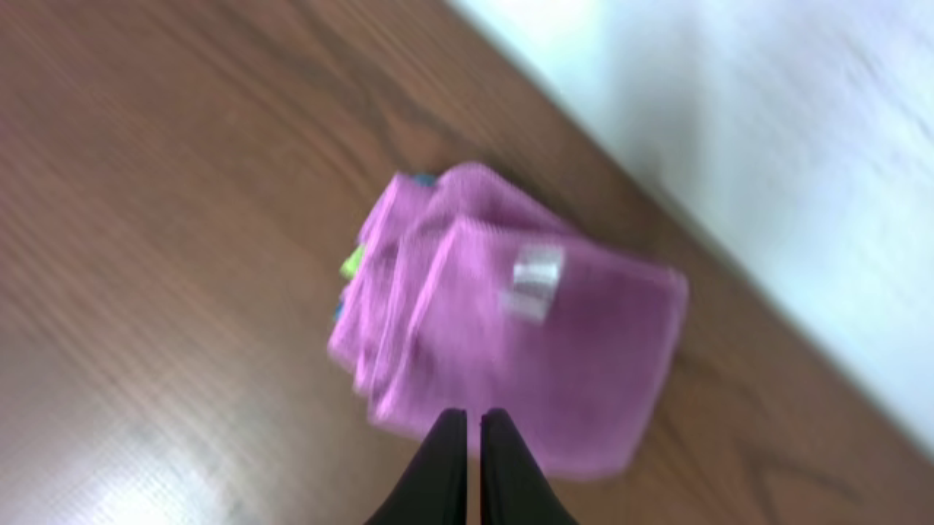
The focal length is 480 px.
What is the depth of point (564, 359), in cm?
21.5
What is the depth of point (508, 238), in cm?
20.8
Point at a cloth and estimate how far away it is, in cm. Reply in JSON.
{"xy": [435, 349], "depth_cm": 21.5}
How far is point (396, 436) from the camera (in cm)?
30.8
